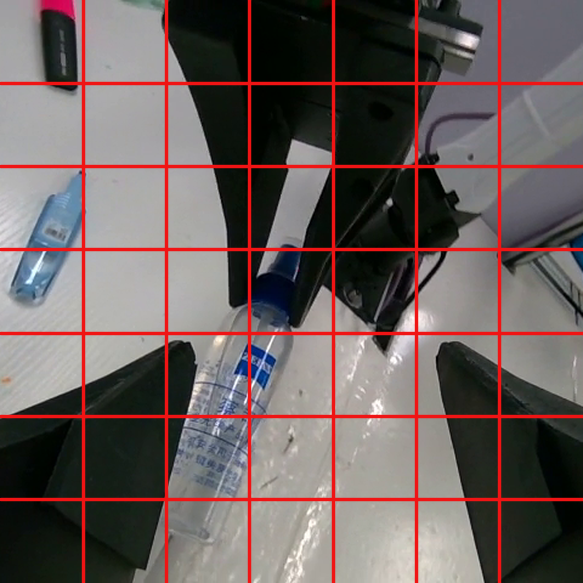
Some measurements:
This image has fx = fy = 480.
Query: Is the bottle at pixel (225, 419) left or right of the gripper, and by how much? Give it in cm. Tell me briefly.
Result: Around 3.1 centimeters left.
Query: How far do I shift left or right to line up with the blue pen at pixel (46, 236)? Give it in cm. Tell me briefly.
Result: I'd say 19.2 centimeters left.
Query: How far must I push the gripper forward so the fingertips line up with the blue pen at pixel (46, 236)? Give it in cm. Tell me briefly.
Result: About 15.9 centimeters along the axis.
